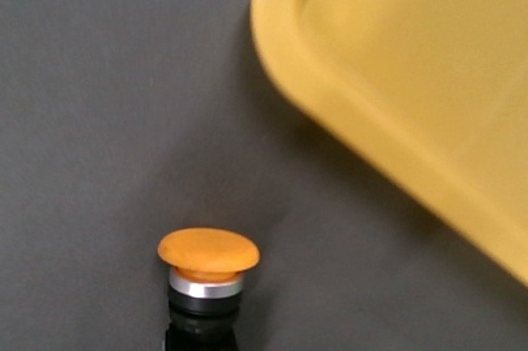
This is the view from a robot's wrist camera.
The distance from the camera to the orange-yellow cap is 0.183 meters.
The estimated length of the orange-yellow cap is 0.037 meters.
